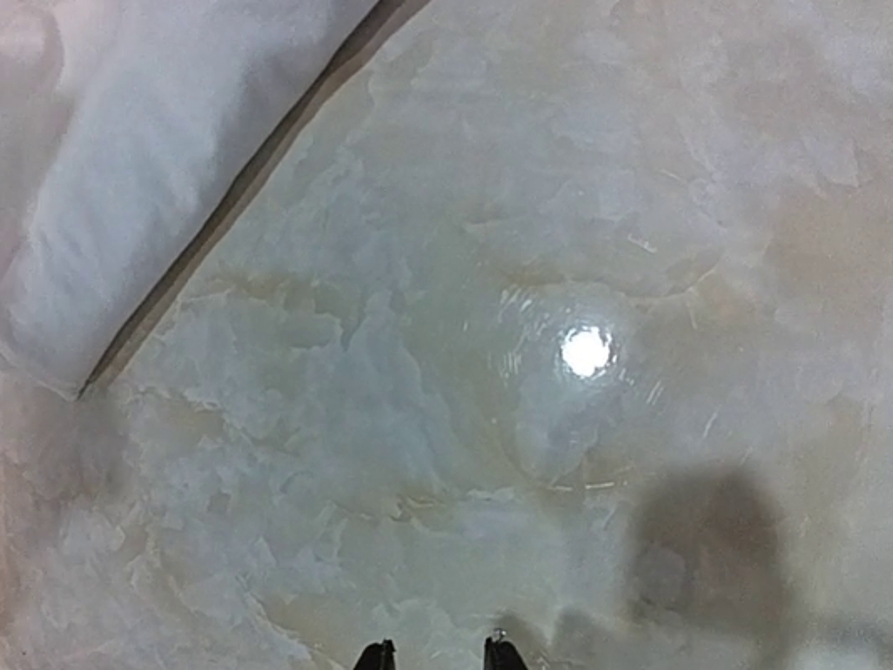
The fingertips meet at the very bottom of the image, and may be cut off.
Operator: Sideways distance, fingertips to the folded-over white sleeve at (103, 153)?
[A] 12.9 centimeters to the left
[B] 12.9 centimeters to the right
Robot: [A] 12.9 centimeters to the left
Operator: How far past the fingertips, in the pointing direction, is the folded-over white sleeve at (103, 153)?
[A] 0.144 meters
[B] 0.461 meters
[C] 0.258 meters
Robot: [A] 0.144 meters
